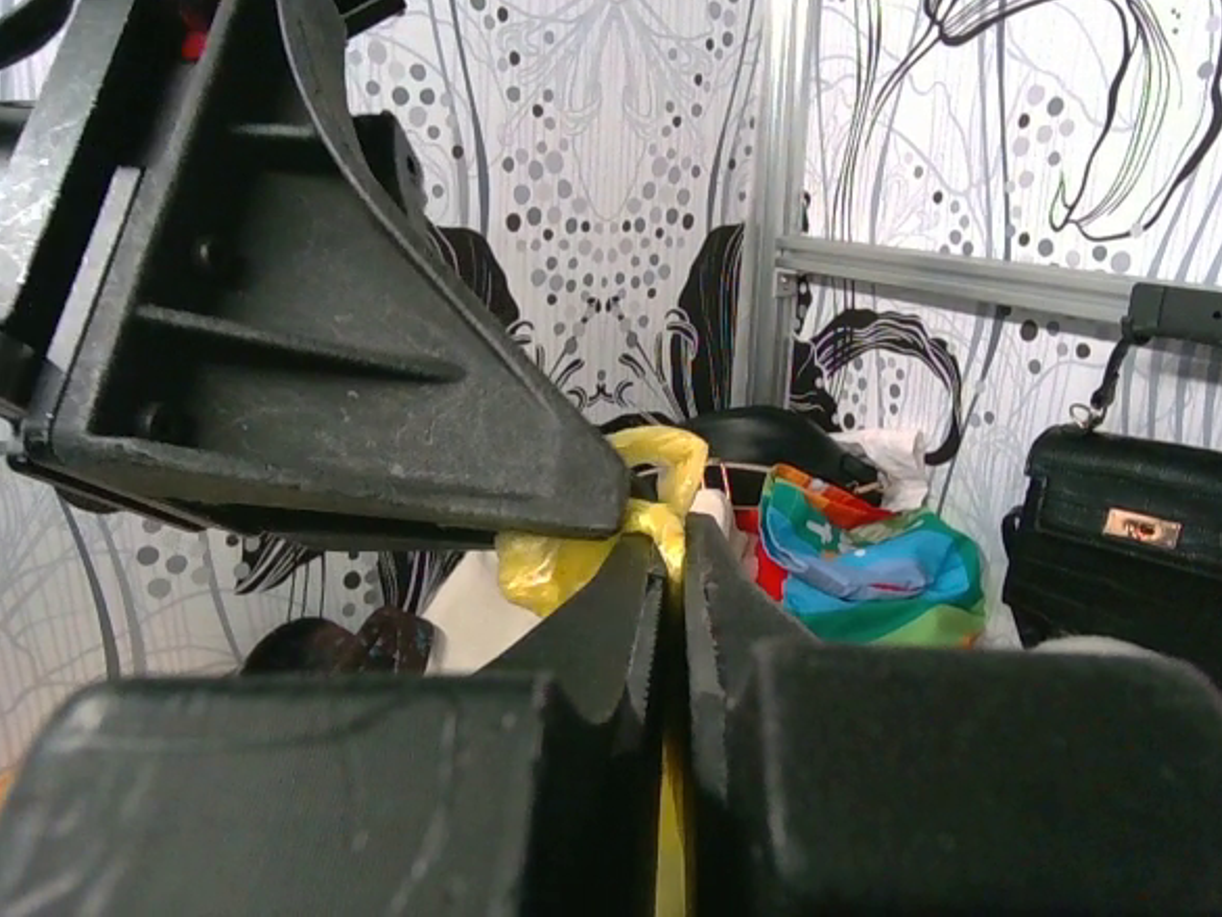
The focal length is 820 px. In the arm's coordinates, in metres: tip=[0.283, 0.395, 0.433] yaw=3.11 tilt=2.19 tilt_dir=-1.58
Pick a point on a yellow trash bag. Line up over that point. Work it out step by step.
Yellow trash bag: pixel (544, 571)
Going straight down, the gripper lands at: (669, 527)
Offset right in the image ≈ -0.021 m
Offset up in the image ≈ -0.015 m
Image right, in the arm's axes = (cos(yaw), sin(yaw)) = (cos(3.11), sin(3.11)) = (-1.000, 0.032)
Image up, in the arm's axes = (-sin(yaw), cos(yaw)) = (-0.032, -1.000)
Move = offset right × image right + offset up × image up = -0.021 × (-1.000, 0.032) + (-0.015) × (-0.032, -1.000) = (0.021, 0.014) m
Target = tip + move = (0.283, 0.395) + (0.021, 0.014) = (0.304, 0.409) m
Length of the move = √(0.021² + 0.014²) = 0.025 m
Lined up to begin with (within 0.02 m)? 0.025 ≥ 0.02, so no
